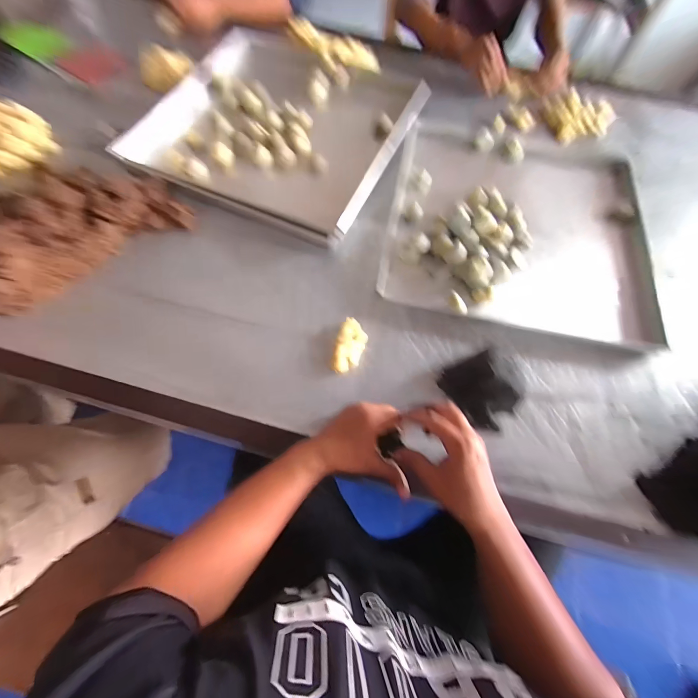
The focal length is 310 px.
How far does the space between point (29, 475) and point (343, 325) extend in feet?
1.947

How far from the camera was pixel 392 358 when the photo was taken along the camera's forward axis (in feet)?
1.786

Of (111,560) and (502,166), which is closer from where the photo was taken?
(111,560)

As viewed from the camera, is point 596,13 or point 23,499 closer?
point 23,499

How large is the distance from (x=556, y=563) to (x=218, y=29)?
1994mm

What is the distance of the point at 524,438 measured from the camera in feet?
1.605

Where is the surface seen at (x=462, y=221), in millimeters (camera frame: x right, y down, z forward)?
(210, -237, 580)

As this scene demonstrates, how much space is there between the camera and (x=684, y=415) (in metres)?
0.515

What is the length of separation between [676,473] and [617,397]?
0.137 metres

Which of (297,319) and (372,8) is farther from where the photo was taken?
(372,8)

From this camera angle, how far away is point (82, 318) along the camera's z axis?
536 mm

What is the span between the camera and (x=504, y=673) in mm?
277

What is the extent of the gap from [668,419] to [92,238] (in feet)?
3.419

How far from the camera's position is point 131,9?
834mm

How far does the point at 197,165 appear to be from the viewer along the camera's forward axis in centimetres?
65.7

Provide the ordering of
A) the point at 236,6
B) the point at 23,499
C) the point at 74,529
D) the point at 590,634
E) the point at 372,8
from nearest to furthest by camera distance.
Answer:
the point at 23,499
the point at 74,529
the point at 236,6
the point at 590,634
the point at 372,8

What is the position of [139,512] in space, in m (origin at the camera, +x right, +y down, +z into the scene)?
(-0.767, 0.600, 1.144)

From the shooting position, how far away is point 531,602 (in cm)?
33.0

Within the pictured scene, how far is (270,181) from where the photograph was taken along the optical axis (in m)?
0.663

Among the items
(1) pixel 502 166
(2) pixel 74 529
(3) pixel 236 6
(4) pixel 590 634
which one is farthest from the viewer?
(4) pixel 590 634

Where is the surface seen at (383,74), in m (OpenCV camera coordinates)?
(0.090, -0.709, 0.806)

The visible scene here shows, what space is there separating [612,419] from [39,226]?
3.292 ft

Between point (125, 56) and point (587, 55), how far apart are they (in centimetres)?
176.4
